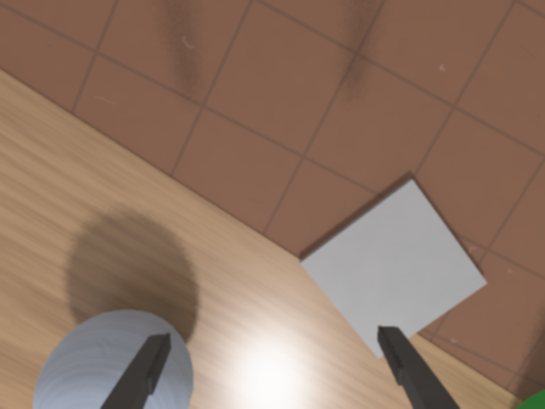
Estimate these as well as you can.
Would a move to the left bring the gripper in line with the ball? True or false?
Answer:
True.
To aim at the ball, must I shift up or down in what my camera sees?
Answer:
down
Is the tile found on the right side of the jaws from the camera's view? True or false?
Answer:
True.
